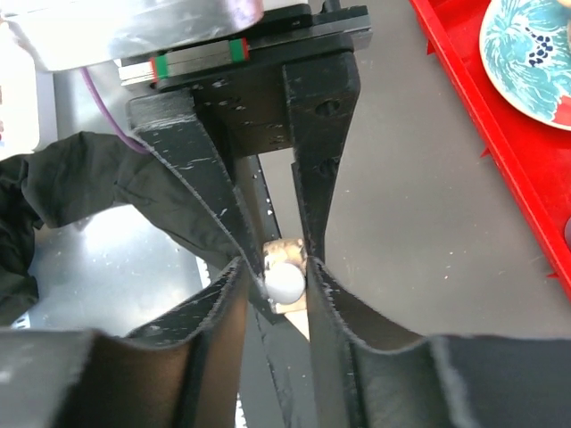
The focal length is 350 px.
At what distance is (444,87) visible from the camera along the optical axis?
42.7 cm

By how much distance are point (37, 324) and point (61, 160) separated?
0.906 feet

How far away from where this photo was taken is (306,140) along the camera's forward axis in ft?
0.407

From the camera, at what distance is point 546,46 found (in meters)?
0.383

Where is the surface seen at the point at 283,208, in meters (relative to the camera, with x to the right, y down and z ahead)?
(-0.003, -0.012, 0.474)

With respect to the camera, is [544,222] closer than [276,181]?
Yes

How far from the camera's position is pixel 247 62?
0.104 meters

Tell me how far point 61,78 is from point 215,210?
0.678m

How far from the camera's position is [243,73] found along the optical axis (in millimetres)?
106

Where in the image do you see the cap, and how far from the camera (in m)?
[285,281], 0.132 m

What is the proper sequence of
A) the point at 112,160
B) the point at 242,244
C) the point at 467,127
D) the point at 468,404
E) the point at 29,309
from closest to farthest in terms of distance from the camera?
the point at 468,404 → the point at 242,244 → the point at 467,127 → the point at 112,160 → the point at 29,309

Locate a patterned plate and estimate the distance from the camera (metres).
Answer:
(535, 53), 0.384 metres

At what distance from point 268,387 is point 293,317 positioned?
0.357 ft

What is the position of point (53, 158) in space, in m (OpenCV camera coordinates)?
(-0.358, -0.091, 0.536)

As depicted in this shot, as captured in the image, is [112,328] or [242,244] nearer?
[242,244]

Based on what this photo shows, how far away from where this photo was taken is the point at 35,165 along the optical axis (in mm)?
528

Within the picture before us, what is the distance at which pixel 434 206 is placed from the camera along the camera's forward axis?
1.361 ft

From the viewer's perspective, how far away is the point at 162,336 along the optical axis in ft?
0.228

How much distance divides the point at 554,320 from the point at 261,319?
32.8cm
